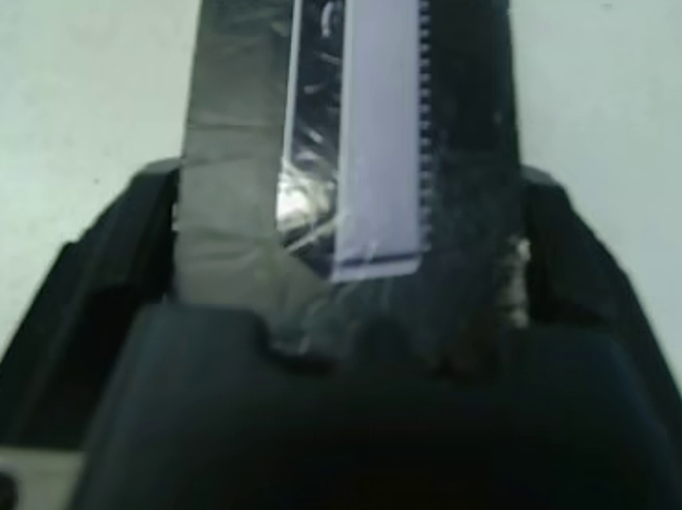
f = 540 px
How far is point (611, 30) from me, looking through this camera? Reply in plain English. It's roughly 17.5 centimetres from the lens.
how far is point (623, 76) from point (636, 59) in real life
Reply in plain English. Estimated: 0.9 centimetres.
how far away is point (636, 59) from the camera in this shot
Reply in plain English. It's about 17.4 centimetres away.
Range to point (623, 76)? Reply in plain English. Looks like 17.1 centimetres.
